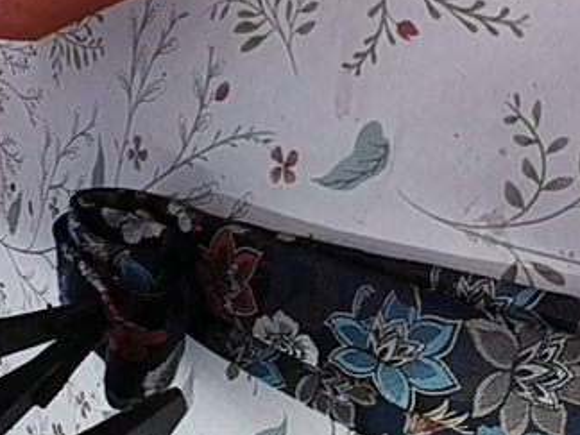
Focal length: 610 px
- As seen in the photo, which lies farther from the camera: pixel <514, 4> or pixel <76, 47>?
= pixel <76, 47>
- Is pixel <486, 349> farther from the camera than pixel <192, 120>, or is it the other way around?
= pixel <192, 120>
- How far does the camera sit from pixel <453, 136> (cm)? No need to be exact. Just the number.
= 15
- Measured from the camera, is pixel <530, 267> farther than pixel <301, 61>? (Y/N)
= N
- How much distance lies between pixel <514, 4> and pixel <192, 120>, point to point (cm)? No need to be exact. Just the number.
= 13
